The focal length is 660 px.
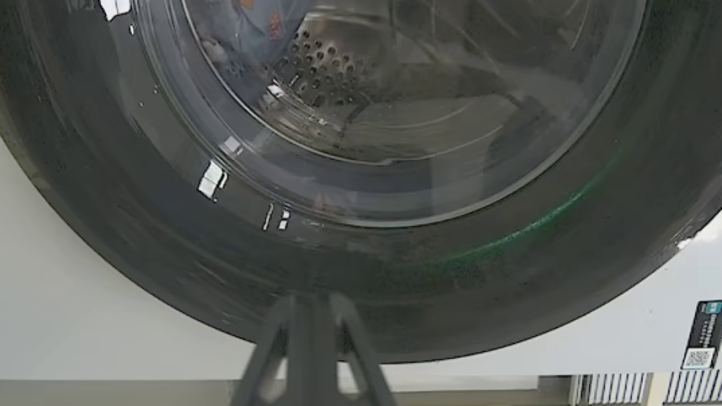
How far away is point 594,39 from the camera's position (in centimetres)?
38.5

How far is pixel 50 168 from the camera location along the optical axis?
1.252 feet

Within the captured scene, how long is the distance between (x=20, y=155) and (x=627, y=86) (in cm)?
35.1

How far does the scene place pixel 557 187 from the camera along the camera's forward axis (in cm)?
40.3

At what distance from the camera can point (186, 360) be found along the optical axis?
0.506 metres

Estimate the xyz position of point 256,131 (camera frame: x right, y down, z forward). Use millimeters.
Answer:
(-71, -47, 436)

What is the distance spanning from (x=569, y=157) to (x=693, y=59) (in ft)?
0.278

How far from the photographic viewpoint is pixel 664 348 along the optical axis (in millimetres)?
466

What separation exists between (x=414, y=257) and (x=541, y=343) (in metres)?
0.121

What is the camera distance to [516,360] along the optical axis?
479mm

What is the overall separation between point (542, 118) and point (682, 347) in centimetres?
19.5

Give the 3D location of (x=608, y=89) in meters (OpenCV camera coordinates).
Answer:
(0.141, -0.065, 0.383)

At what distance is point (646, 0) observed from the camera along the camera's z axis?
0.360 metres

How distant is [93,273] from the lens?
18.43 inches

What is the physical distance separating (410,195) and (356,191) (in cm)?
3.6

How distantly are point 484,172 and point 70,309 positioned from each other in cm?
32.0

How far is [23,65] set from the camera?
0.355 metres

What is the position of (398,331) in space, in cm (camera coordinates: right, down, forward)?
(2.3, 8.4, 42.9)
